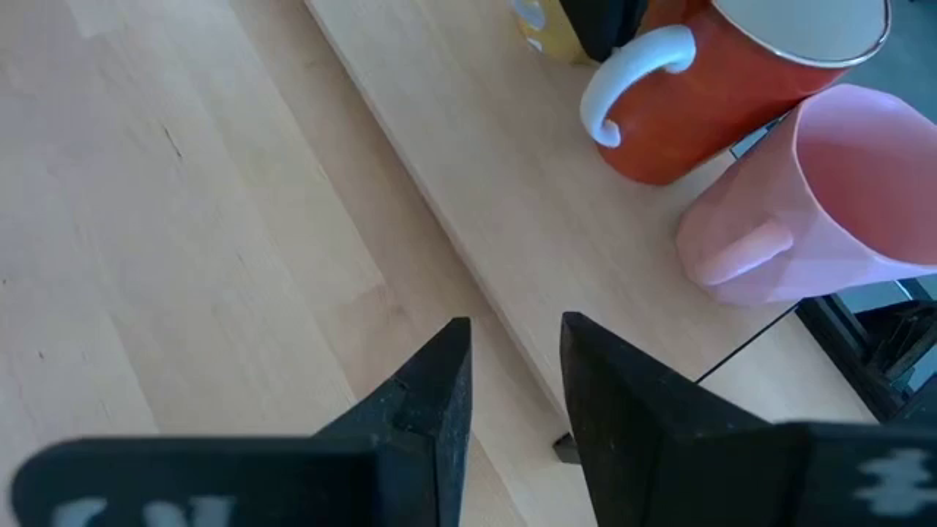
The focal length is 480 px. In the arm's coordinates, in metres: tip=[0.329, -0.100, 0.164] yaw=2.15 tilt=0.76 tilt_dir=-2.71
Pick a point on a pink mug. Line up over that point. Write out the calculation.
Pink mug: at (811, 224)
Where the gripper would land: (444, 412)
Gap right in the image: about 0.136 m
Gap up in the image: about 0.064 m
Image right, in the arm's axes = (cos(yaw), sin(yaw)) = (cos(2.15), sin(2.15)) = (-0.547, 0.837)
Image up, in the arm's axes = (-sin(yaw), cos(yaw)) = (-0.837, -0.547)
Move = gap right * image right + gap up * image up = 0.136 * (-0.547, 0.837) + 0.064 * (-0.837, -0.547) = (-0.128, 0.079) m
New position = tip + move = (0.329, -0.100) + (-0.128, 0.079) = (0.201, -0.021) m
Distance to move = sqrt((-0.128)^2 + 0.079^2) = 0.150 m
Lined up before moving (within 0.02 m)? 0.150 >= 0.02, so no
